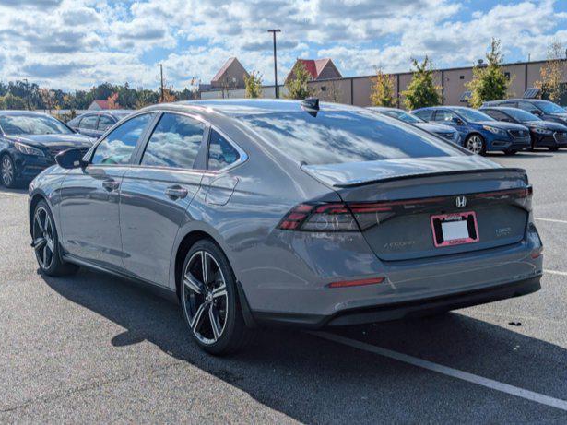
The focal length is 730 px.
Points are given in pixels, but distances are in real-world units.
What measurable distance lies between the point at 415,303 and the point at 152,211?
1971 mm

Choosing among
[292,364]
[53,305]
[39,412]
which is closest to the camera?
[39,412]

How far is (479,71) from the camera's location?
43496mm

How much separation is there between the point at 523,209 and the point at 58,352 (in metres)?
3.02

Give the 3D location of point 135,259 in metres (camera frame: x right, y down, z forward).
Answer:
(-1.06, 0.34, 5.22)

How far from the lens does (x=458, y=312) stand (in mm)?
5403

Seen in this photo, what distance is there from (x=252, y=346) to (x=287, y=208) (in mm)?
1232

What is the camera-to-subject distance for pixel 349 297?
3.77m

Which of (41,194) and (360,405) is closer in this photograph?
(360,405)

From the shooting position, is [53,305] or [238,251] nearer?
[238,251]

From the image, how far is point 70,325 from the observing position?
5.22m

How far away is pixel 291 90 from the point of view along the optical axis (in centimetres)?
6047

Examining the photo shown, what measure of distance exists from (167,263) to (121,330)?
0.66 m

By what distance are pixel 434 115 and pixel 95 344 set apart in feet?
65.5

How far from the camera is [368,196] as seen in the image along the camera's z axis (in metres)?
3.77

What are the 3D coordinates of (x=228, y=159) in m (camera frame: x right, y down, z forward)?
(-0.34, -0.33, 4.53)

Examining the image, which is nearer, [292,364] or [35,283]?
[292,364]

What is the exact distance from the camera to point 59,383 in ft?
13.5

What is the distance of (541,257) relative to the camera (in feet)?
14.6

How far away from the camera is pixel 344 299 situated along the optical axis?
12.4 feet

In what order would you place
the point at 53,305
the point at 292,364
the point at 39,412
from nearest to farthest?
the point at 39,412
the point at 292,364
the point at 53,305

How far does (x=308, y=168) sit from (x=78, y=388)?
176cm

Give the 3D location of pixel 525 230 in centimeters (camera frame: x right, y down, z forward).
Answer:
(146, 11, 438)
